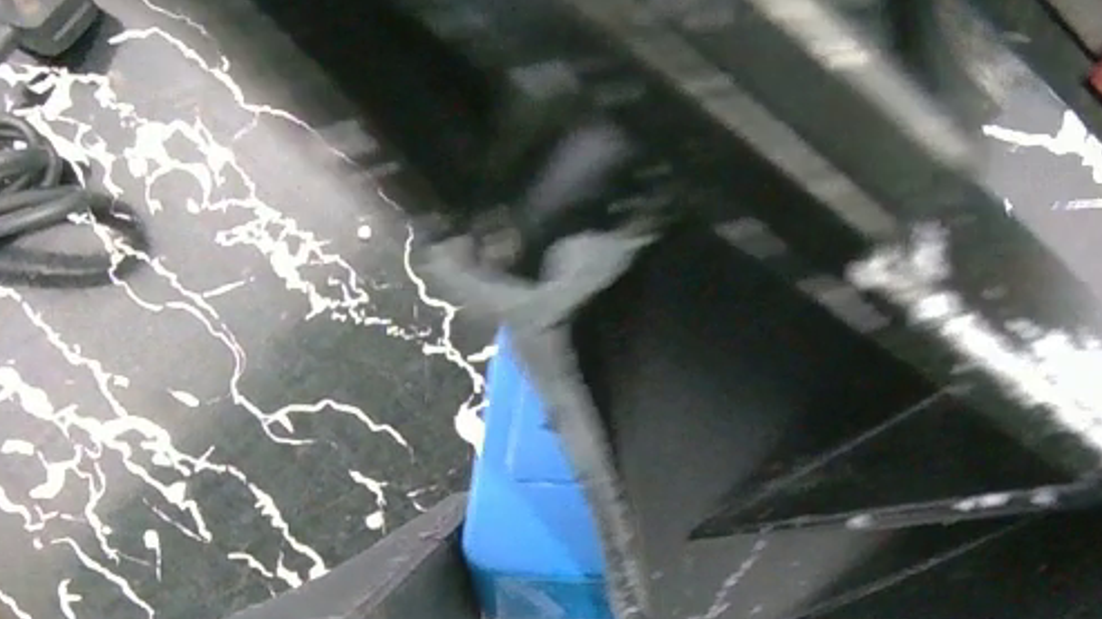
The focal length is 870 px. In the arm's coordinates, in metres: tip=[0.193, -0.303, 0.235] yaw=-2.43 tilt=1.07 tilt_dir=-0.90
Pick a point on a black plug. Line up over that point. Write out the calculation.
Black plug: pixel (48, 14)
Going straight down, the gripper lands at: (673, 527)
Error right in the picture ~ -0.255 m
Error up in the picture ~ 0.225 m
Picture right, in the arm's axes = (cos(yaw), sin(yaw)) = (cos(-2.43), sin(-2.43)) = (-0.757, -0.653)
Picture up, in the arm's axes = (-sin(yaw), cos(yaw)) = (0.653, -0.757)
Move = error right * picture right + error up * picture up = -0.255 * (-0.757, -0.653) + 0.225 * (0.653, -0.757) = (0.340, -0.004) m
Target = tip + move = (0.193, -0.303) + (0.340, -0.004) = (0.533, -0.307) m
Distance to move = sqrt(0.340**2 + (-0.004)**2) = 0.340 m
Lined up before moving (within 0.02 m)? 0.340 >= 0.02, so no
